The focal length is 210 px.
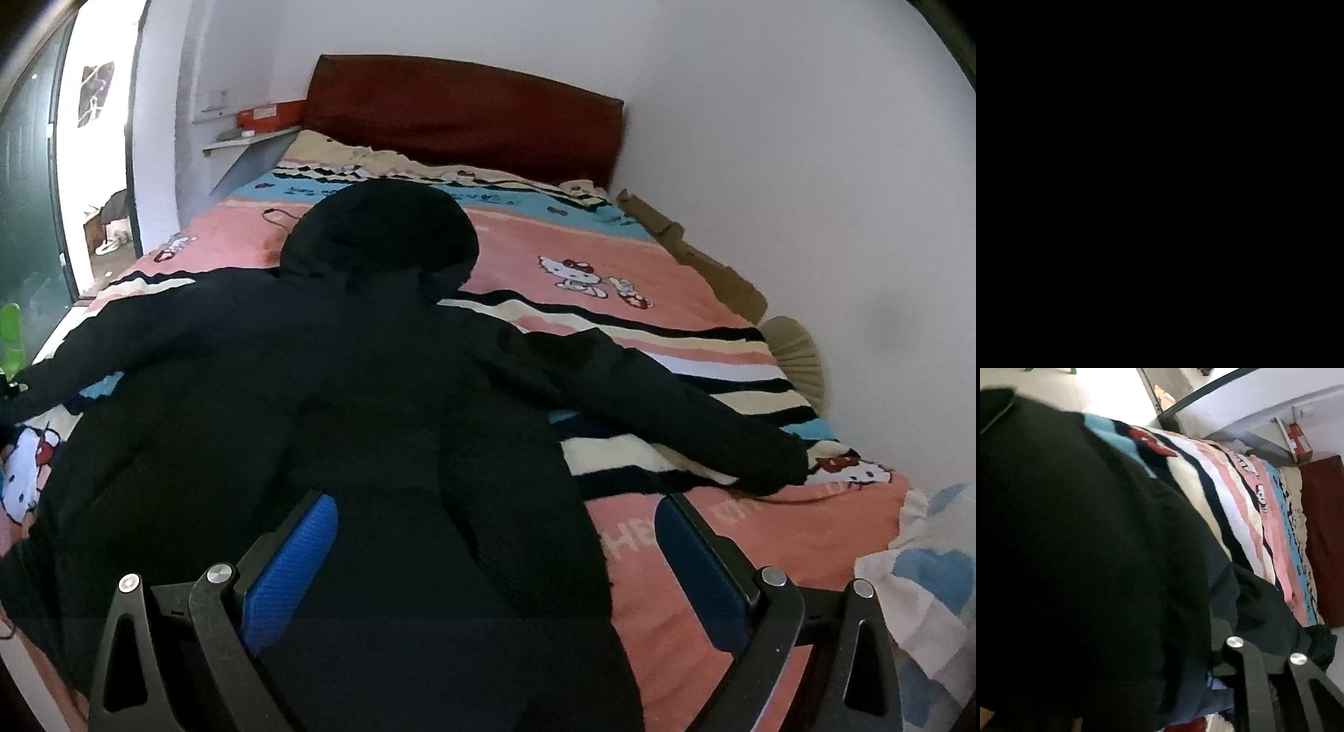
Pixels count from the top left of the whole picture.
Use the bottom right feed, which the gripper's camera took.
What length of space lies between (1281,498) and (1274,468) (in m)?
0.202

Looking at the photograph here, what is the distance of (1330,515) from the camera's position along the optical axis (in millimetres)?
1185

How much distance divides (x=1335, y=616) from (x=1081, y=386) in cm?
250.6

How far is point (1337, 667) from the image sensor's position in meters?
0.984

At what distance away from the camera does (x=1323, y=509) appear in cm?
120.4

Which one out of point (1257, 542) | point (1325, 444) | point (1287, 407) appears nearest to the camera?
point (1257, 542)

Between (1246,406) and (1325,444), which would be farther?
(1325,444)

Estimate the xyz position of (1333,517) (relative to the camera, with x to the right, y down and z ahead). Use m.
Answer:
(1.280, -0.240, 1.180)

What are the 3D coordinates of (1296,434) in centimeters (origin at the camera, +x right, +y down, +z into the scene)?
(89.3, -79.0, 104.4)

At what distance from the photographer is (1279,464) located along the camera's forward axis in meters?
1.264

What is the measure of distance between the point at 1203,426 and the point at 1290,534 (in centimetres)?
78.5

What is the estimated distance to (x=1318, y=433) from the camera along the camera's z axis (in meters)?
1.135

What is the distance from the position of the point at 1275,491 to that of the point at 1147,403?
100.1 centimetres

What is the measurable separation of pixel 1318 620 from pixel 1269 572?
1.508 m

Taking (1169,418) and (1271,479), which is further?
(1169,418)

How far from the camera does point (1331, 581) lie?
4.261 ft

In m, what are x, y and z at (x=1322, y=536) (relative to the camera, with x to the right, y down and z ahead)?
(1.214, -0.102, 1.258)

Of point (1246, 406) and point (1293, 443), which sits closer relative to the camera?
point (1246, 406)

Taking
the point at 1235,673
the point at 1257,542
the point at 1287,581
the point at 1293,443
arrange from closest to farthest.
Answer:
the point at 1235,673
the point at 1257,542
the point at 1287,581
the point at 1293,443

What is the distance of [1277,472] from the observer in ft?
3.488

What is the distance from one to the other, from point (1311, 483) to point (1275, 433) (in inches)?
20.37

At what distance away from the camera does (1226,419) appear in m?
0.961

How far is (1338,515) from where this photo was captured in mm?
1153
